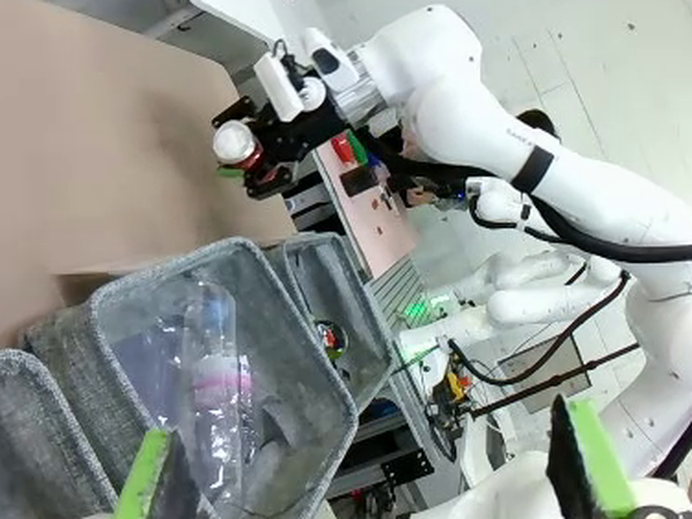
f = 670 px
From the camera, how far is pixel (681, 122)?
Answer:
approximately 317.7 centimeters
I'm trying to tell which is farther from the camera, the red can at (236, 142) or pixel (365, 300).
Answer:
pixel (365, 300)
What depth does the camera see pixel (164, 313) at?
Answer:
approximately 60.7 centimeters
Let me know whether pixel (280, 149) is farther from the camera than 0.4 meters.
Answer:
yes
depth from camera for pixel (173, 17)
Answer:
approximately 122.6 centimeters
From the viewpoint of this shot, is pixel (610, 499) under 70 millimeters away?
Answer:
no
